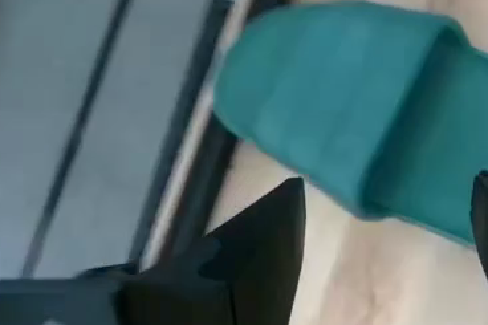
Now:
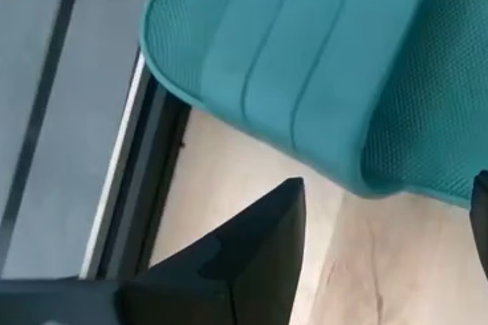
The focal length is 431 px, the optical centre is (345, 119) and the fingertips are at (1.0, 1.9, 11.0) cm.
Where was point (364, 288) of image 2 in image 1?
[360, 289]
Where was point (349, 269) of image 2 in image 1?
[350, 274]
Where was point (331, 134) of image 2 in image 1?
[342, 176]
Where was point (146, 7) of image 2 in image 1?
[217, 68]
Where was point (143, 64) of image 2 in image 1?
[210, 107]
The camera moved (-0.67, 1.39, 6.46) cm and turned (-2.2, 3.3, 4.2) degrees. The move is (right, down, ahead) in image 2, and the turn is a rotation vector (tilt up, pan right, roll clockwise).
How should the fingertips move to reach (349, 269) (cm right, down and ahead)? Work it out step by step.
In image 1: (350, 274)
Lens distortion: small, but the parallax is too slight for a reliable depth
Depth ≈ 18.5 cm
Right of the camera = (x − centre x) × depth / focal length = (349 − 345) × 18.5 / 431 = 0.2 cm
Down from the camera = (y − centre y) × depth / focal length = (269 − 119) × 18.5 / 431 = 6.4 cm
From the fingertips = (right, down, depth) − fingertips = (0.2, 6.4, 18.5) − (1.0, 1.9, 11.0) = (-0.8, 4.5, 7.5) cm
Would closing now pinch that exact spot? no
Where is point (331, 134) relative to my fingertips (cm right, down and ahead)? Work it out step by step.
In image 1: (342, 176)
Lens distortion: small
Corrected for the turn = (342, 176) rotated by (2.2, -3.3, -4.2) degrees = (321, 160)
Disparity in y = 160 − 134 = 26 px
Pixels from centre = 160 − 119 = 41 px
Depth = (focal length × move down − pixels from centre × move ahead) / disparity = (431 × 1.39 − 41 × 6.46) / 26 = (599.09 − 264.86) / 26 = 334.23 / 26 = 12.9 cm
Right of the camera = (x − centre x) × depth / focal length = (331 − 345) × 12.9 / 431 = -0.4 cm
Down from the camera = (y − centre y) × depth / focal length = (134 − 119) × 12.9 / 431 = 0.4 cm
From the fingertips = (right, down, depth) − fingertips = (-0.4, 0.4, 12.9) − (1.0, 1.9, 11.0) = (-1.4, -1.5, 1.9) cm
Would closing now pinch that exact spot? no
